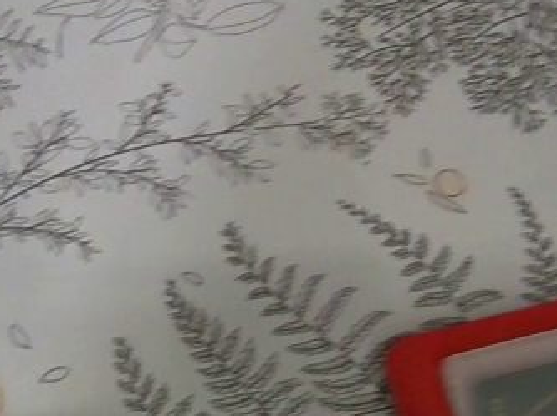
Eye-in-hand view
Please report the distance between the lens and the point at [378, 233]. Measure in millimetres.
162 millimetres
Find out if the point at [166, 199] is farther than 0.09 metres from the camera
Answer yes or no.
yes
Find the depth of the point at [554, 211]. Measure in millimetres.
168 millimetres
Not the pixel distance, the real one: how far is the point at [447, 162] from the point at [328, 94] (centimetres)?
3.5 centimetres
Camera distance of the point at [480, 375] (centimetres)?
14.9 centimetres
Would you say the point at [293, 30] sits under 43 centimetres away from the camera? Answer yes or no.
yes
